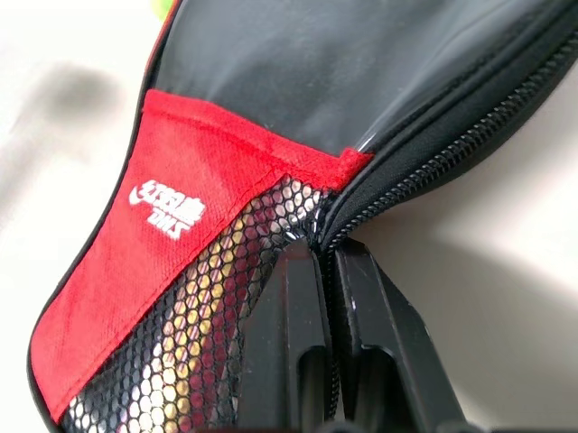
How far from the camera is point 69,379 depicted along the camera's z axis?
117 mm

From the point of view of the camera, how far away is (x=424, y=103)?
2.93 inches

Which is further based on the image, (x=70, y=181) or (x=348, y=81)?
(x=70, y=181)

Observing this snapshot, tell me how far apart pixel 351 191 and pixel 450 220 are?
35 millimetres

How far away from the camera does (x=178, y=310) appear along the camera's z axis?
104mm

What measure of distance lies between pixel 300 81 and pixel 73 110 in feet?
0.687

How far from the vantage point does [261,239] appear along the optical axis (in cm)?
9.9

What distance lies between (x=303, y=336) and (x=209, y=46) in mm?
118

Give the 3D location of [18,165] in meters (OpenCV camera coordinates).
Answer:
(-0.195, -0.037, 0.258)

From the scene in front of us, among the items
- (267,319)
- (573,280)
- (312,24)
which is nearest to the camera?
(267,319)

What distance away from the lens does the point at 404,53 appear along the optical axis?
0.093 meters

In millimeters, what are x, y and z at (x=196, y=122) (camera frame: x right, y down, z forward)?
(-32, -34, 128)

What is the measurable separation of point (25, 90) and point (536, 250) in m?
0.367

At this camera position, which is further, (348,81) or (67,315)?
(67,315)

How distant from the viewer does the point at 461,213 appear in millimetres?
98

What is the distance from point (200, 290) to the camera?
102mm

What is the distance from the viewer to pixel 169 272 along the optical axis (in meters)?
0.110

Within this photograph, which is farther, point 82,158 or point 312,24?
point 82,158

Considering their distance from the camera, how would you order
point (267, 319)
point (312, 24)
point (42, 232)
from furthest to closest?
point (42, 232)
point (312, 24)
point (267, 319)

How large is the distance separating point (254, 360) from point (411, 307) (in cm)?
3.1

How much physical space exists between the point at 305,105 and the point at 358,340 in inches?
2.77

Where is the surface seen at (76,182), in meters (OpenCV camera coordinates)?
(-0.130, -0.021, 0.220)

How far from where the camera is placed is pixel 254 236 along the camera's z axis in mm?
100
